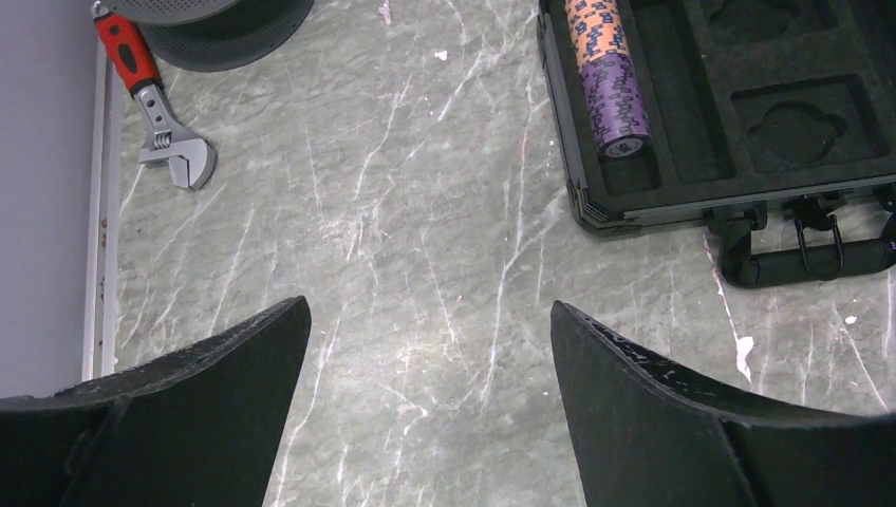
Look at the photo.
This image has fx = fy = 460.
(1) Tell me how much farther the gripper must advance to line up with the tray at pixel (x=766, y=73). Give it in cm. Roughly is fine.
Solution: The tray at pixel (x=766, y=73) is 24 cm ahead.
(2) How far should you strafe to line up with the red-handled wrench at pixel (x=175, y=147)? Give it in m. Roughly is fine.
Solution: Maybe 0.25 m left.
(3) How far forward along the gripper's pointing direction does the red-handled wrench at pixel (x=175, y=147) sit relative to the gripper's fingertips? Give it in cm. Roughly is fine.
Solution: Still 26 cm.
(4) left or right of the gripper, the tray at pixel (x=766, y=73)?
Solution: Pretty sure it's right.
